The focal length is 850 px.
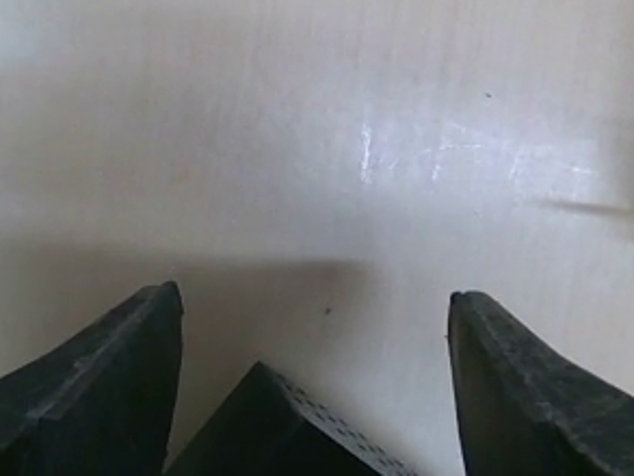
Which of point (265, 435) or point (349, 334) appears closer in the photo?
point (265, 435)

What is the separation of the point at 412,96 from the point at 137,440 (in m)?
0.082

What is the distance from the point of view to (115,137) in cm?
15.0

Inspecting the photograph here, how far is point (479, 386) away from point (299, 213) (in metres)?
0.054

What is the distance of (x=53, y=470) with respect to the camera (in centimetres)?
9.0

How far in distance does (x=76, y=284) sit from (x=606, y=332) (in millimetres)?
111

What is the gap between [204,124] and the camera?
0.154m

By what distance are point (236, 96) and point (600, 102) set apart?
7.7 centimetres

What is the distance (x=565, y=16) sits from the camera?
0.559ft

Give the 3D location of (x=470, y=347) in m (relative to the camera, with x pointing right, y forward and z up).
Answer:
(0.024, 0.131, -0.017)

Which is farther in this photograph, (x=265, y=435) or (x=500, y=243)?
(x=500, y=243)

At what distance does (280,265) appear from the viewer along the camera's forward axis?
0.161 m

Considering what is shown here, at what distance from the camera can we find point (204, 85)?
153 millimetres

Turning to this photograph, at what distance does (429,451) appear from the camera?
176 millimetres

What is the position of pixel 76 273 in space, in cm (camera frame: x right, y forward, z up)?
(-4.2, 15.2, -0.6)

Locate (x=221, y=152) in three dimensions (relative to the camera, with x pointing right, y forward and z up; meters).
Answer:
(-0.017, 0.156, 0.016)

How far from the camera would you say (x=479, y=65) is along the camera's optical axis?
0.547ft

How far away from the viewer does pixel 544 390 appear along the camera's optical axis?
9.5cm

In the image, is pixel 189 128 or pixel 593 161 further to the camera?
pixel 593 161

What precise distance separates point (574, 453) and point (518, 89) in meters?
0.108

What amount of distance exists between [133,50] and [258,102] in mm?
24
